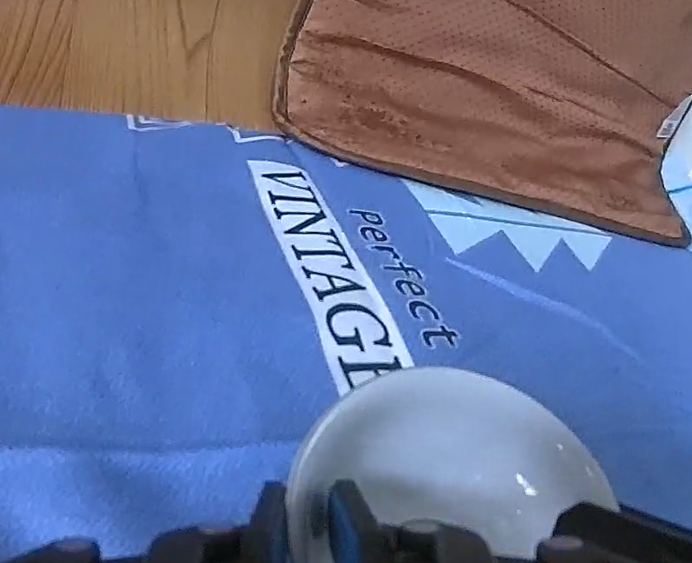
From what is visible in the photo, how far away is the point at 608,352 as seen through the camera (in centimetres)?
30.2

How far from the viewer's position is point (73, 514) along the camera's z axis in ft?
0.498

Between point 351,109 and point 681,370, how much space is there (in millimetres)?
256

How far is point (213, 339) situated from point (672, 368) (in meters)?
0.246

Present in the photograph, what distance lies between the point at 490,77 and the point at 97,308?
1.112 feet

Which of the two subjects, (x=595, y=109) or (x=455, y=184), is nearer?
(x=455, y=184)

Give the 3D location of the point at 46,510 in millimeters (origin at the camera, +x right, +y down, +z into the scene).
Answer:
(-79, 59, 150)

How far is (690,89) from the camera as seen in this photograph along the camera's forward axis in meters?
0.522

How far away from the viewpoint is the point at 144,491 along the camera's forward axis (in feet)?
0.544

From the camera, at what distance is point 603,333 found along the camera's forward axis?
12.39 inches

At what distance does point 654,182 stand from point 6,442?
564 millimetres

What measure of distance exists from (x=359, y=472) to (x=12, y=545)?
0.094 m

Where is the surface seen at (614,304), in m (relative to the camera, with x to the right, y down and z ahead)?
(0.155, 0.011, 0.352)

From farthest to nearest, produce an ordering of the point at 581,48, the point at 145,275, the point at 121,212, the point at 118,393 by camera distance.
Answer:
the point at 581,48
the point at 121,212
the point at 145,275
the point at 118,393

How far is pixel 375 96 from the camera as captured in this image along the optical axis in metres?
0.420

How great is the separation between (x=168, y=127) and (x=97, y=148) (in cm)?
5.3

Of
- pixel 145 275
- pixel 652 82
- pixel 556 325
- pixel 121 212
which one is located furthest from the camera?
pixel 652 82

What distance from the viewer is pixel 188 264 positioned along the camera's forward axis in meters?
0.253

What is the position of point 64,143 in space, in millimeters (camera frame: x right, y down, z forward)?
(-138, -70, 294)

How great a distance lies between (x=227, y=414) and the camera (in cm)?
19.9

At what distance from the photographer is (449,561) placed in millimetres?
90

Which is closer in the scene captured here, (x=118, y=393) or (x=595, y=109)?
(x=118, y=393)
